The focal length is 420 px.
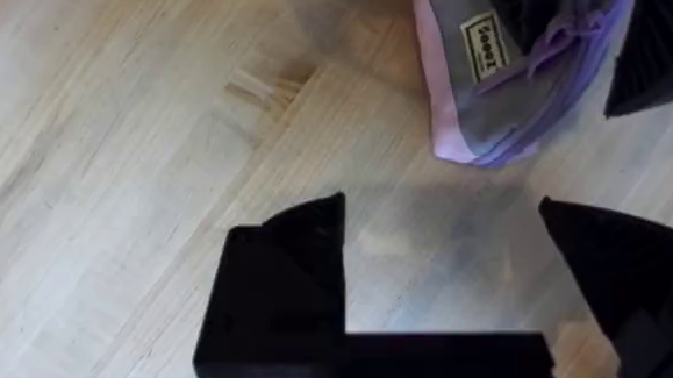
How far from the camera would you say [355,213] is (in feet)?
0.935

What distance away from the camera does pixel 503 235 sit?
0.274 metres

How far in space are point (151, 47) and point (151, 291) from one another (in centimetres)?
17.5

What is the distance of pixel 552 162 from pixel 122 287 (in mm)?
304

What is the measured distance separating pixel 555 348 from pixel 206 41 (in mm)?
314

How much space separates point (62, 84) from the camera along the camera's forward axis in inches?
12.48

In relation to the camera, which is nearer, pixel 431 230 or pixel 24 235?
pixel 431 230

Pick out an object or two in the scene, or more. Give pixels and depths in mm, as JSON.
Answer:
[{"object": "bag", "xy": [488, 79], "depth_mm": 226}]

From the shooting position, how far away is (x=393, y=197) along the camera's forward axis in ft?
0.930

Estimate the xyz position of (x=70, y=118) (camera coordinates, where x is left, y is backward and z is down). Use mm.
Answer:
(194, -314, -52)

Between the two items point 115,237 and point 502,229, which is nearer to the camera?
point 502,229

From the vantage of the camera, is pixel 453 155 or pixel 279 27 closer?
pixel 453 155

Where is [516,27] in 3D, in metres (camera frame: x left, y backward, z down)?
(-0.091, -0.211, -0.081)

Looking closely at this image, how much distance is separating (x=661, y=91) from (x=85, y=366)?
0.359 metres

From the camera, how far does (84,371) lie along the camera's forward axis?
0.296 m

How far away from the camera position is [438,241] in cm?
27.8

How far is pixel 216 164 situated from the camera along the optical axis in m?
0.299

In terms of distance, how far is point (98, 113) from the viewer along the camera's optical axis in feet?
1.023
